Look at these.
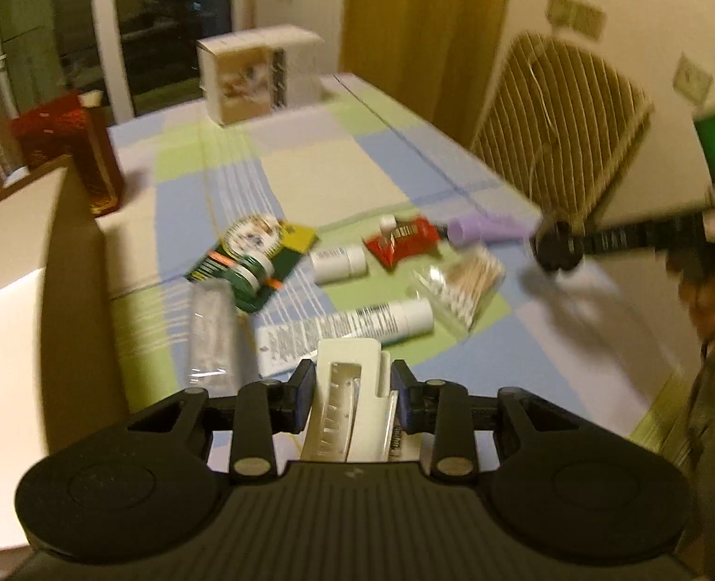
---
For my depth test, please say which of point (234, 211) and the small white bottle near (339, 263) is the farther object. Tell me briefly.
Point (234, 211) is the more distant one.
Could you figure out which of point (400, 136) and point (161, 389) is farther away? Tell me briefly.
It would be point (400, 136).
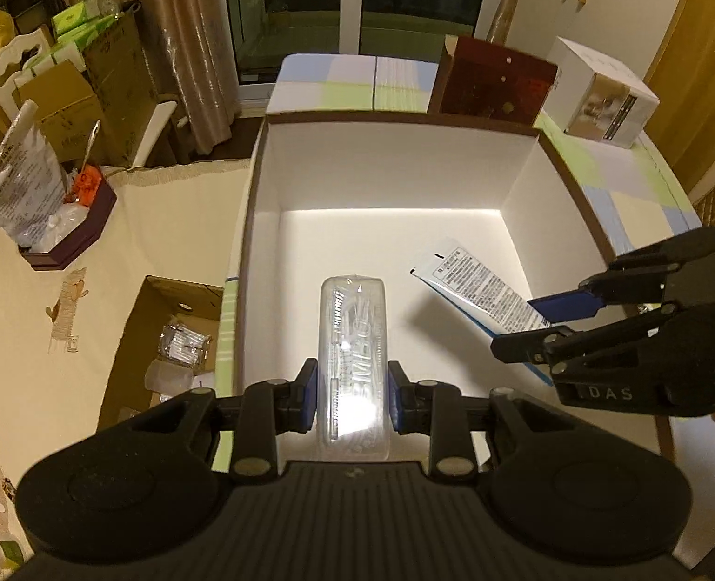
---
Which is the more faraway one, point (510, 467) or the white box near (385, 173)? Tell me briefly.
Looks like the white box near (385, 173).
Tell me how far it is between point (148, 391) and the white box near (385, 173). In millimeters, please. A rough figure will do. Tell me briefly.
About 470 millimeters.
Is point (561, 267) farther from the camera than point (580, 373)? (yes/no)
yes
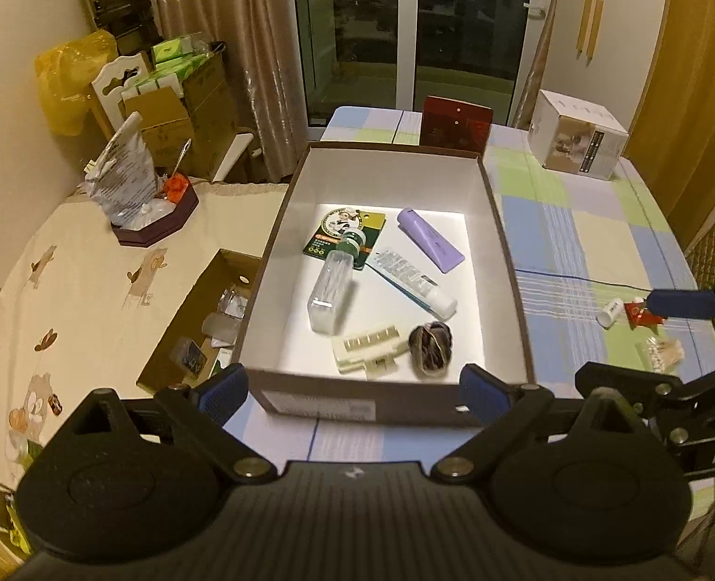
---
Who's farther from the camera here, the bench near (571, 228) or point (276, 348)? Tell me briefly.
Farther: the bench near (571, 228)
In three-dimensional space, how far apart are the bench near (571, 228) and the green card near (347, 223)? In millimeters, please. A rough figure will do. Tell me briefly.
Around 384 millimeters, point to point.
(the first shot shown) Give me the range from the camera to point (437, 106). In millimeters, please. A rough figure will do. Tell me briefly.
Roughly 834 millimeters from the viewpoint.
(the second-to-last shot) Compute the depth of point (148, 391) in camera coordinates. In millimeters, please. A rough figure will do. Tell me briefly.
Maybe 456 millimeters.
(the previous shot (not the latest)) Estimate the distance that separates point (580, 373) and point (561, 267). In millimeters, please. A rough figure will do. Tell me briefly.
roughly 155 millimeters
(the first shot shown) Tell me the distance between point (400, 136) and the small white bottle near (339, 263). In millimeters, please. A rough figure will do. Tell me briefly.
roughly 297 millimeters
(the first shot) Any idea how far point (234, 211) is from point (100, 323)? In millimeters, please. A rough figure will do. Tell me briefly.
Roughly 190 millimeters in a straight line.
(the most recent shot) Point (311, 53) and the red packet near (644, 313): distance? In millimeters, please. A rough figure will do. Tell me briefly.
Roughly 2132 millimeters in a straight line.
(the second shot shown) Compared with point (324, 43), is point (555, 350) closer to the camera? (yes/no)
yes
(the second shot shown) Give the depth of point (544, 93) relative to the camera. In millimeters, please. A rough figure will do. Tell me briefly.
It's about 255 millimeters away.
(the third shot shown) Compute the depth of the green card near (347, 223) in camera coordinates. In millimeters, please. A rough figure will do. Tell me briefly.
About 504 millimeters from the camera.
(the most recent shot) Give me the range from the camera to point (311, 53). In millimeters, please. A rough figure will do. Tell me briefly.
About 1744 millimeters from the camera.
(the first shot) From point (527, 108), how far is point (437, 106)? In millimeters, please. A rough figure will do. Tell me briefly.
About 247 millimeters, straight-line.
